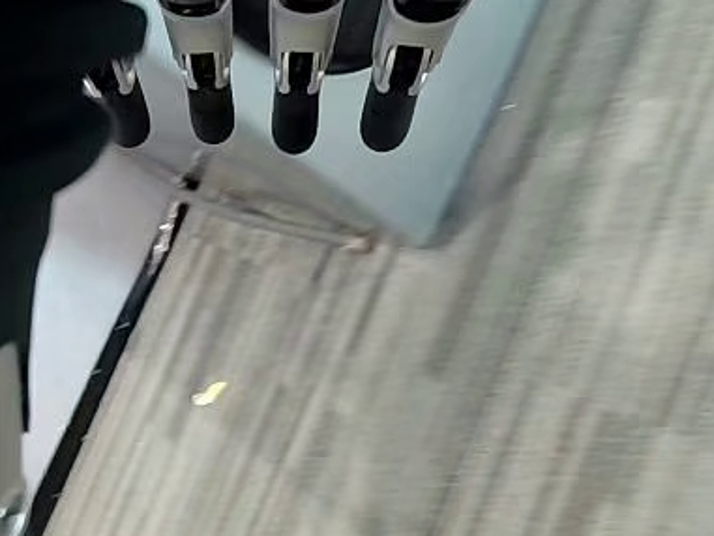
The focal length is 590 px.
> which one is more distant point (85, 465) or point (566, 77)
Point (85, 465).
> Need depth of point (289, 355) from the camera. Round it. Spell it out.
Eighty-four centimetres.
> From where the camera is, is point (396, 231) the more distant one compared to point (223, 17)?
Yes.
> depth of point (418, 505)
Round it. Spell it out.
Sixty-nine centimetres.
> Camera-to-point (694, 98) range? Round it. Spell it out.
Sixty-four centimetres.
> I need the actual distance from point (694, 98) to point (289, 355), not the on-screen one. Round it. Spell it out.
Fifty-five centimetres.
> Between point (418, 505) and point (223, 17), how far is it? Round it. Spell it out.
Sixty-five centimetres.
